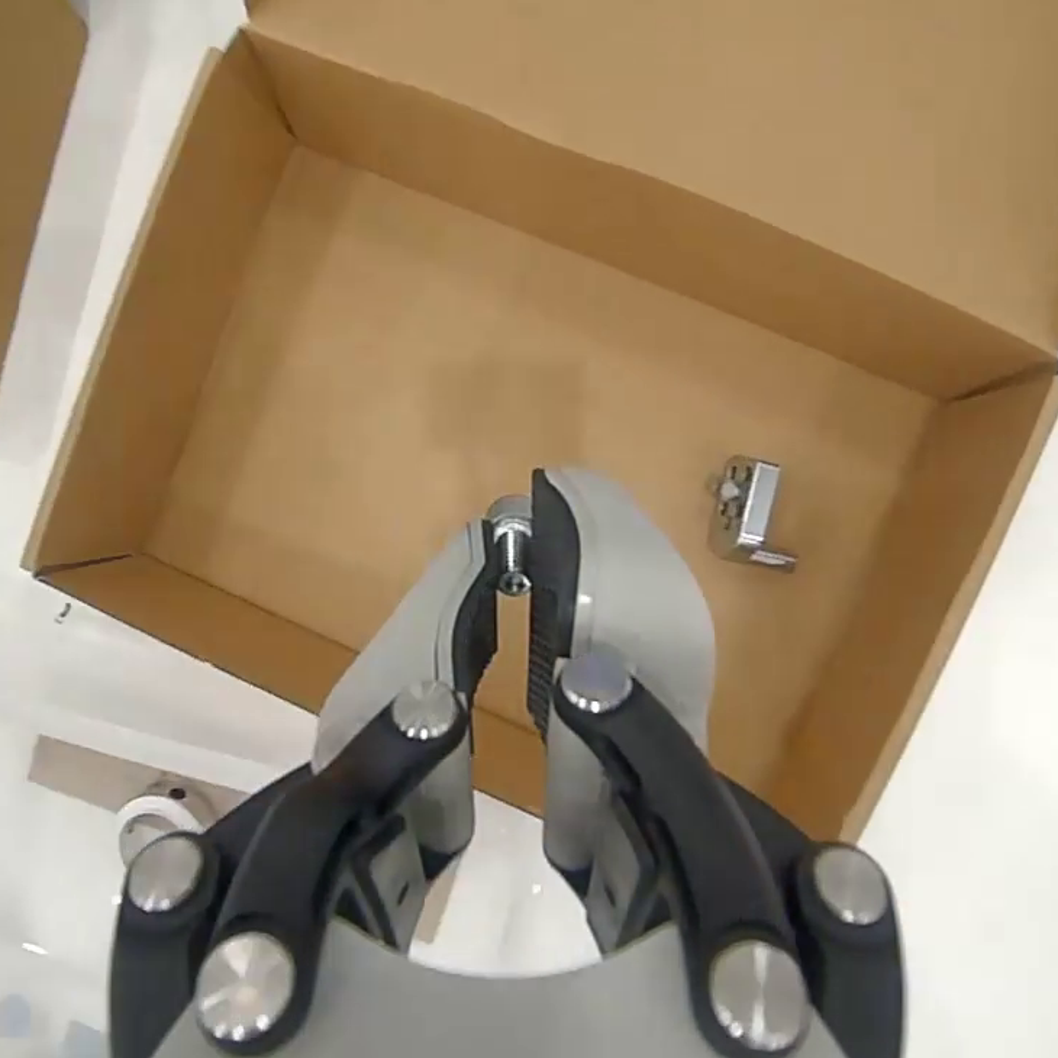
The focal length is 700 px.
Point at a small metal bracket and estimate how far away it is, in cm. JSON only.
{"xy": [751, 516], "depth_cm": 27.4}
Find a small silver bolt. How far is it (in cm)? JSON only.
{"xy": [505, 539], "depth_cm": 12.5}
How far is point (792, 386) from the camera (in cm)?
29.2
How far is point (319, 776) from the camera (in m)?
0.080
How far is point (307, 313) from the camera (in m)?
0.304
